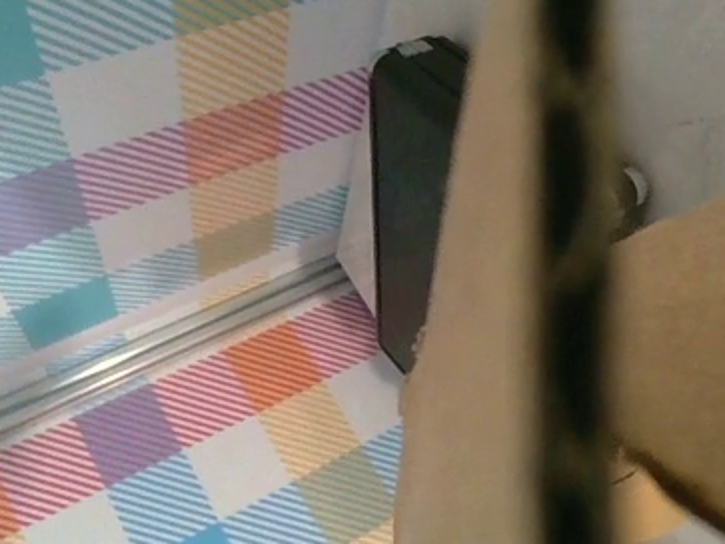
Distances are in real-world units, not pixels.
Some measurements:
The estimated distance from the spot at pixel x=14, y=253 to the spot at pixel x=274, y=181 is 23.6 centimeters.
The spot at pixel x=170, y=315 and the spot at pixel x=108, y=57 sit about 39.5 centimeters from each other.
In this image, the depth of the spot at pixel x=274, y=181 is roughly 75.0 centimeters.
